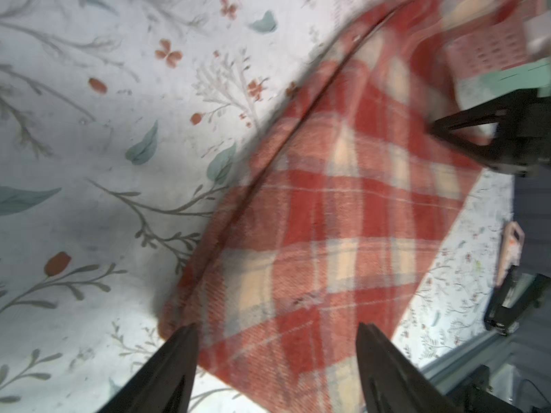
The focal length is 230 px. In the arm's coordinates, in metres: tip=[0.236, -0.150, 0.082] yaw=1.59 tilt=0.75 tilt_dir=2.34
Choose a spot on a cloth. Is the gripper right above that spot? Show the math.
Cloth: at (314, 254)
Going straight down, the gripper lands at: (228, 300)
Offset right in the picture ≈ 0.069 m
Offset up in the picture ≈ 0.018 m
Picture right, in the arm's axes = (cos(yaw), sin(yaw)) = (cos(1.59), sin(1.59)) = (-0.019, 1.000)
Picture up, in the arm's axes = (-sin(yaw), cos(yaw)) = (-1.000, -0.019)
Move = offset right × picture right + offset up × picture up = 0.069 × (-0.019, 1.000) + 0.018 × (-1.000, -0.019) = (-0.019, 0.069) m
Target = tip + move = (0.236, -0.150) + (-0.019, 0.069) = (0.217, -0.081) m
Length of the move = √((-0.019)² + 0.069²) = 0.072 m
Lined up (within 0.02 m)? 0.072 ≥ 0.02, so no
